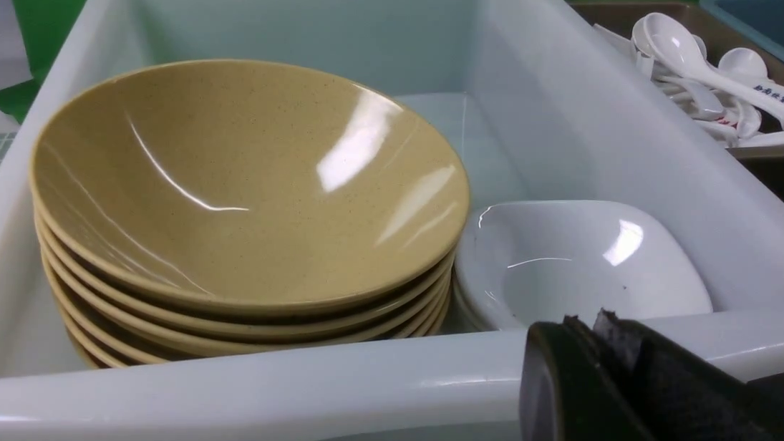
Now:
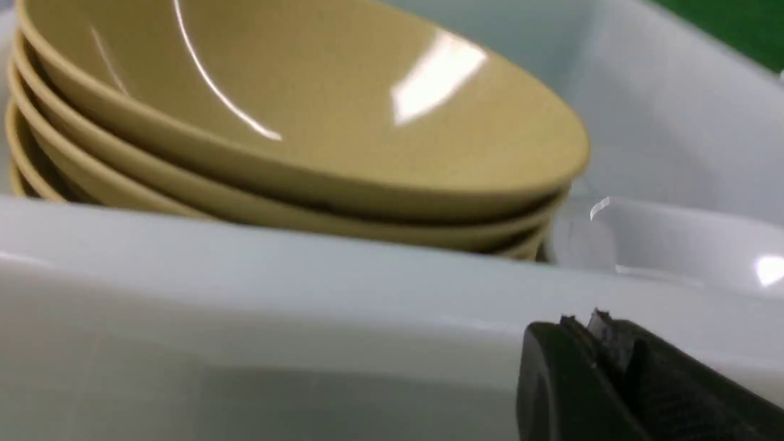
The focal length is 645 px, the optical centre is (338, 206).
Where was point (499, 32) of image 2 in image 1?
[403, 13]
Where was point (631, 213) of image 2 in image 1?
[520, 206]
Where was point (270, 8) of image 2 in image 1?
[207, 94]
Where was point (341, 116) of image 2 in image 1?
[284, 169]
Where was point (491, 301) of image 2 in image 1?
[409, 369]
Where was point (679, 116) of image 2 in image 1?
[557, 88]
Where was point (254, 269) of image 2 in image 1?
[261, 384]
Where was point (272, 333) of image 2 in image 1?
[282, 427]
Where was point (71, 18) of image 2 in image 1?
[62, 168]
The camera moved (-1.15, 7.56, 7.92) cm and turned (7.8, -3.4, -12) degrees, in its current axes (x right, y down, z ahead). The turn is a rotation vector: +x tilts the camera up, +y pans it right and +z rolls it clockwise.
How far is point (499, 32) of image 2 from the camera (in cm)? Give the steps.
In image 1: (403, 13)
Lens distortion: small
Corrected for the turn = (403, 13) rotated by (-7.8, 3.4, 12) degrees = (468, 125)
Disparity in y = 125 - 32 = 93 px
Pixels from centre = 125 - 206 = -81 px
Depth = (focal length * move down - pixels from centre * move ahead) / disparity = (645 * 7.56 - (-81) * 7.92) / 93 = (4876.2 - (-641.52)) / 93 = 5517.72 / 93 = 59.3 cm
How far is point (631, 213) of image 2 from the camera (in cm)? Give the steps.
In image 1: (520, 206)
Lens distortion: small
Corrected for the turn = (520, 206) rotated by (-7.8, 3.4, 12) degrees = (551, 338)
Disparity in y = 338 - 213 = 125 px
Pixels from centre = 338 - 206 = 132 px
Depth = (focal length * move down - pixels from centre * move ahead) / disparity = (645 * 7.56 - 132 * 7.92) / 125 = (4876.2 - 1045.44) / 125 = 3830.76 / 125 = 30.6 cm
